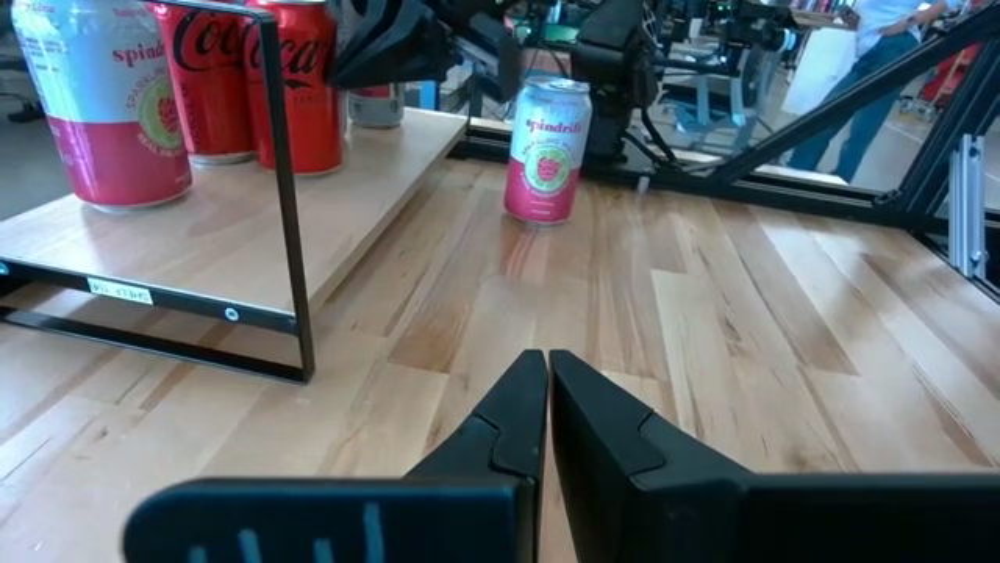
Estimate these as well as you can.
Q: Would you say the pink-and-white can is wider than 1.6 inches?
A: yes
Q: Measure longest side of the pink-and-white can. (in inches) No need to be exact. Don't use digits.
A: five inches
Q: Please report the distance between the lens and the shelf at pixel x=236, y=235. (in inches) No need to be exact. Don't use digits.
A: twelve inches
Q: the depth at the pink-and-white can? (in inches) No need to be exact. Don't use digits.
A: seventeen inches
